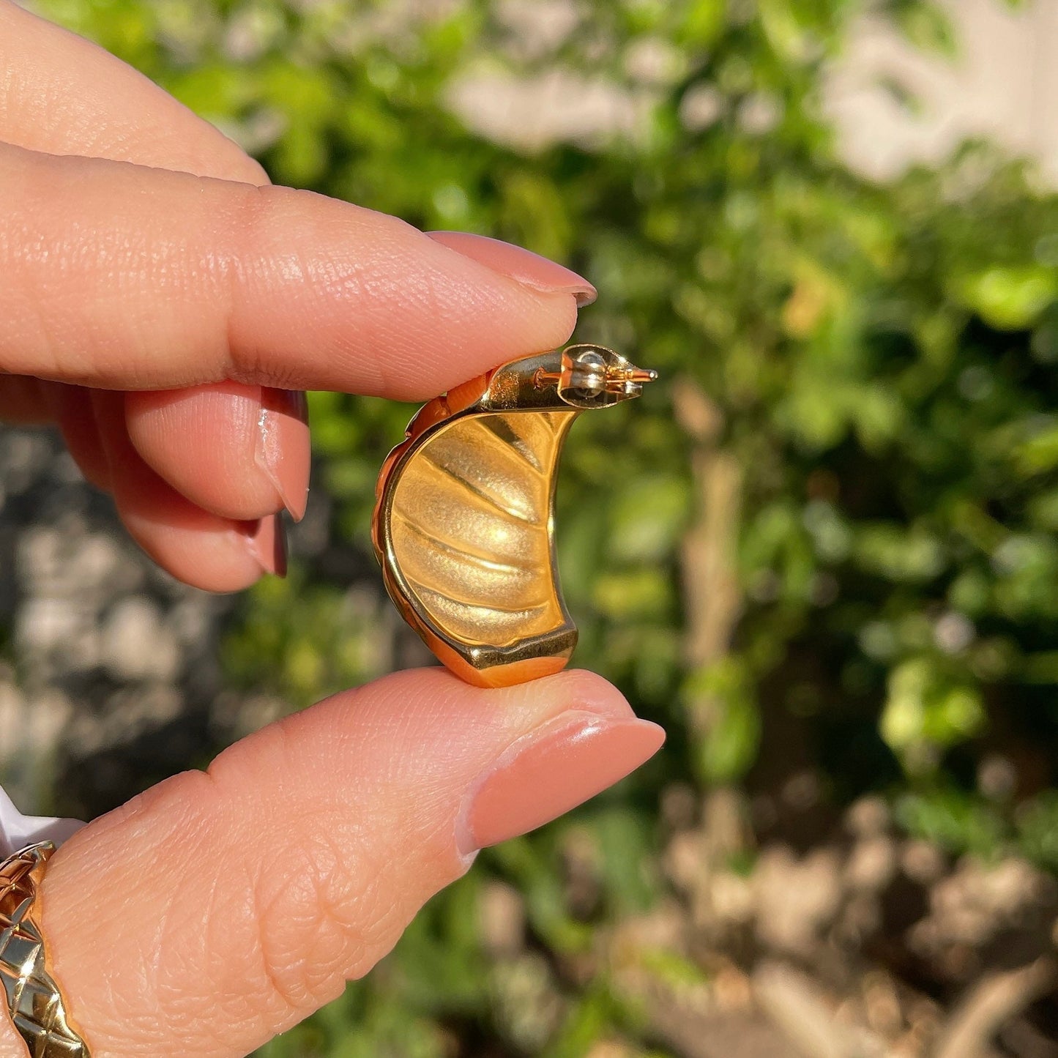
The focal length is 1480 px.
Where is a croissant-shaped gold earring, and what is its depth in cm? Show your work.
Location: (490, 513)
Endpoints: (452, 668), (531, 358)
Size in pixels = sqrt((531 - 452)^2 + (668 - 358)^2) = 320 px
Real size ≈ 2.3 cm
Depth = focal length * real size / size in pixels = 1480 * 2.3 / 320 = 10.6 cm
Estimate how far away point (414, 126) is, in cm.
14.4
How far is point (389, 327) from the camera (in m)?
0.105
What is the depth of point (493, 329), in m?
0.105
